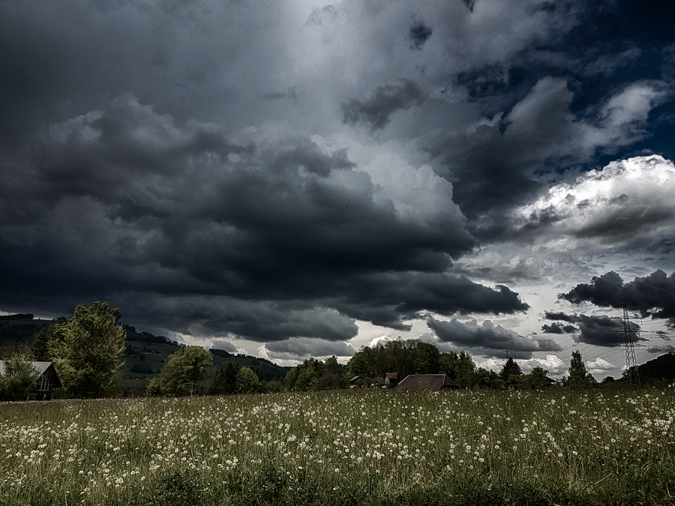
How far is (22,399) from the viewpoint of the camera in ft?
158

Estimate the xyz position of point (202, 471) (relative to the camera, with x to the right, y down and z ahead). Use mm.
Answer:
(-2106, 3414, 6324)

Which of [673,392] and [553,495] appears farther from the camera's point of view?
[673,392]

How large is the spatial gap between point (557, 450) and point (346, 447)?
3841 millimetres

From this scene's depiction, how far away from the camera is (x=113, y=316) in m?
49.3

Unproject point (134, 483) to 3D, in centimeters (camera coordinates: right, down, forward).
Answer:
(-305, 346, 608)

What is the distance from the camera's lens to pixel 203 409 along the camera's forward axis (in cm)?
1296

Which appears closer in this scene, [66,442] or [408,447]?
[408,447]

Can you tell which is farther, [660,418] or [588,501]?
[660,418]

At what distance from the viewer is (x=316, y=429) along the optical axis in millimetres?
9422

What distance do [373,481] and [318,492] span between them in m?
0.87

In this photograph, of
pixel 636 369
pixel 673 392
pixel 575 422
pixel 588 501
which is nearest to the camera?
pixel 588 501

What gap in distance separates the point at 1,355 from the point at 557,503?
89.8 m

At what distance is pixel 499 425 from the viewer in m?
9.54

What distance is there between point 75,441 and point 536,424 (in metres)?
10.8

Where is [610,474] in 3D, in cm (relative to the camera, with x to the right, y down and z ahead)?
(416, 339, 617)

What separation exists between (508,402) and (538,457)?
5.24 metres

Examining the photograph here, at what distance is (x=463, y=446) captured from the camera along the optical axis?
25.3 feet

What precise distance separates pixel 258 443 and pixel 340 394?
25.4ft

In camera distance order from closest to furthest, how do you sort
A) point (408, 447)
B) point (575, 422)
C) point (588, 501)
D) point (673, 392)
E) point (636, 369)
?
point (588, 501), point (408, 447), point (575, 422), point (673, 392), point (636, 369)

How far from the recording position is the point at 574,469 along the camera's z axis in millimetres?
6355

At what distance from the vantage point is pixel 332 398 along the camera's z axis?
1387 centimetres

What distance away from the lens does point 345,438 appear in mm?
8336
